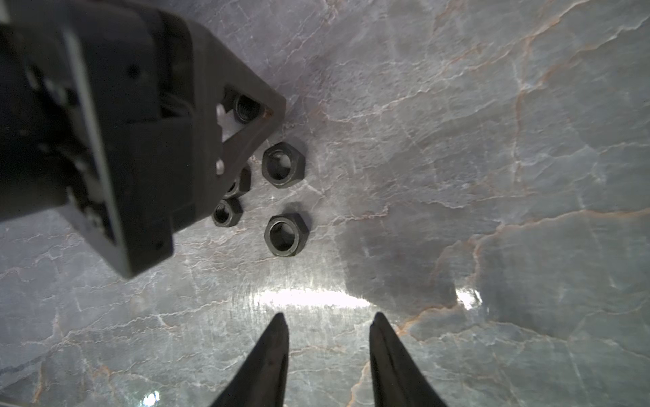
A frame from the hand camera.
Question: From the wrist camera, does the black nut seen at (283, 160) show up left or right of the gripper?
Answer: Left

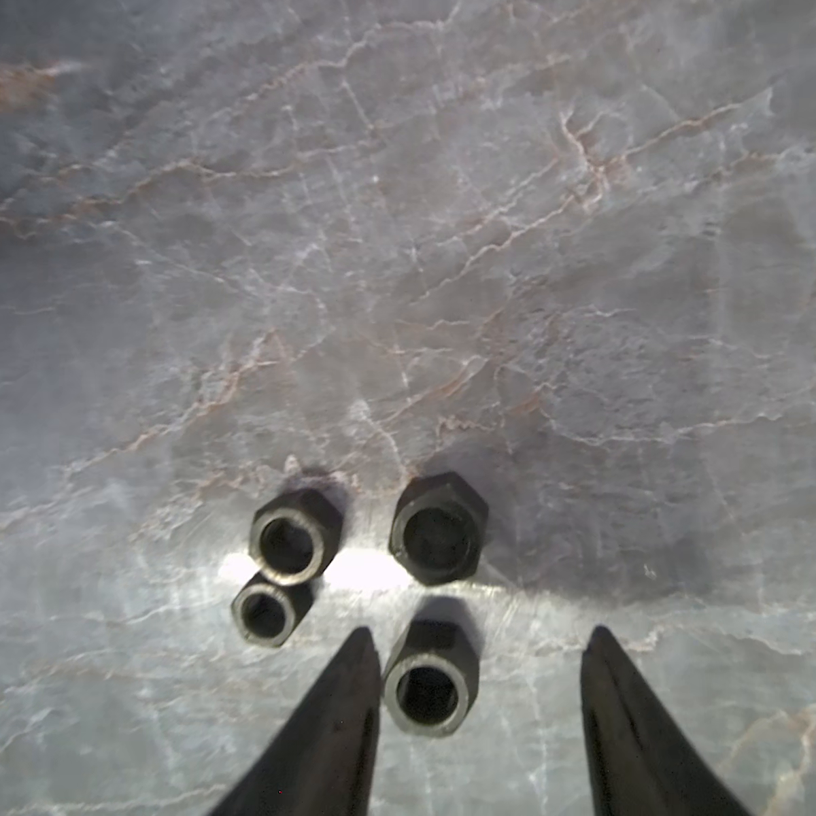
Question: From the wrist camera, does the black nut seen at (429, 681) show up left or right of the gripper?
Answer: Left

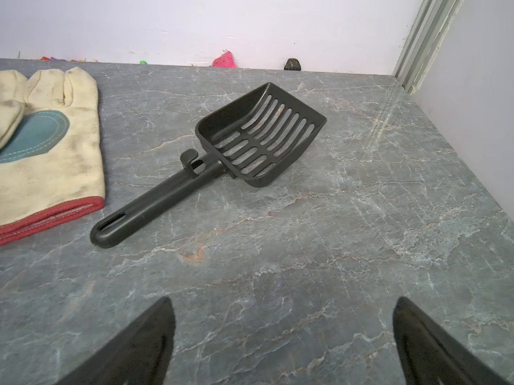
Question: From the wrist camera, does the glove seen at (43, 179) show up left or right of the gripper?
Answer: Left

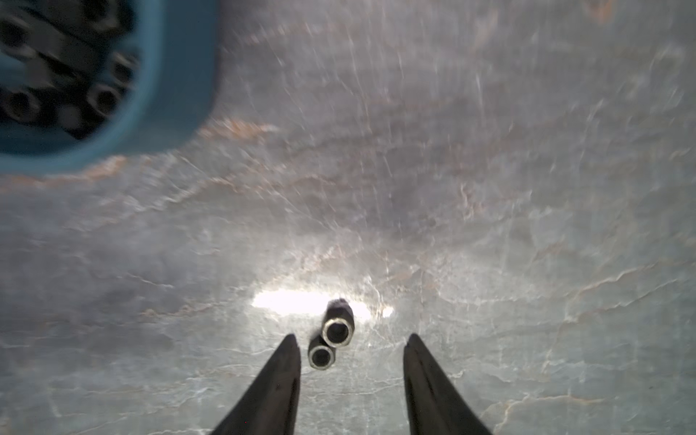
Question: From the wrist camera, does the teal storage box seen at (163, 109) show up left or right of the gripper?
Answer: Left

